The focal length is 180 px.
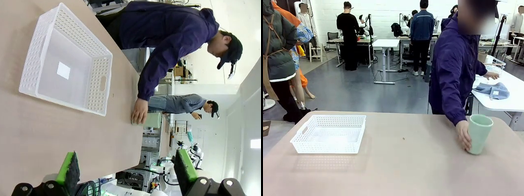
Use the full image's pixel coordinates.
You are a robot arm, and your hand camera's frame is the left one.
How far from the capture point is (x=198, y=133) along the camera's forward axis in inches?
173.69

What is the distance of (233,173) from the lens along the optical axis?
10.777 ft

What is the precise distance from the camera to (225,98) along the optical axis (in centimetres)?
378.9

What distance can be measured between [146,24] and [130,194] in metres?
0.994

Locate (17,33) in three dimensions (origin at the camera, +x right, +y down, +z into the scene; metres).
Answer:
(-0.235, -0.135, 0.304)

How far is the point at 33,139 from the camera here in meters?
0.355

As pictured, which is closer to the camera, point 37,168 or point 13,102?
point 13,102

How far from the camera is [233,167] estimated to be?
10.920 feet

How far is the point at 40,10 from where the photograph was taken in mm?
354

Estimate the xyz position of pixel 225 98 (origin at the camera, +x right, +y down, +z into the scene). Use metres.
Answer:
(2.214, -0.003, 3.770)

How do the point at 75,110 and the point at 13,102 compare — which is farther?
the point at 75,110

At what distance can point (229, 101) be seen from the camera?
3861mm

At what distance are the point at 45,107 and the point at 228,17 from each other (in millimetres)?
4631

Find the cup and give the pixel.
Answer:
[152, 121]

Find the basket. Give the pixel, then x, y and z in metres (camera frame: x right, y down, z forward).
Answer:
(98, 84), at (-0.100, -0.042, 0.555)

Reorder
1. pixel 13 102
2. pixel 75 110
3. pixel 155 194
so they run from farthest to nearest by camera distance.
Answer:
pixel 155 194 > pixel 75 110 > pixel 13 102

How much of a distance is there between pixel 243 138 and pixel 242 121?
1.308 feet

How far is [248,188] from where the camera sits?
7.633 ft

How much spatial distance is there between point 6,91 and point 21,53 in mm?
88
